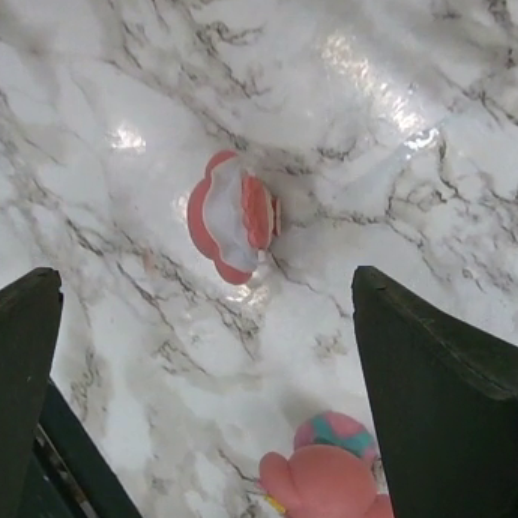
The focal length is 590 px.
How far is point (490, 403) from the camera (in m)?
0.071
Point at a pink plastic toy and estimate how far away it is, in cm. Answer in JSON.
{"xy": [322, 488], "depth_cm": 23.8}
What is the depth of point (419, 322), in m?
0.103
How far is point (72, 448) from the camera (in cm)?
33.6
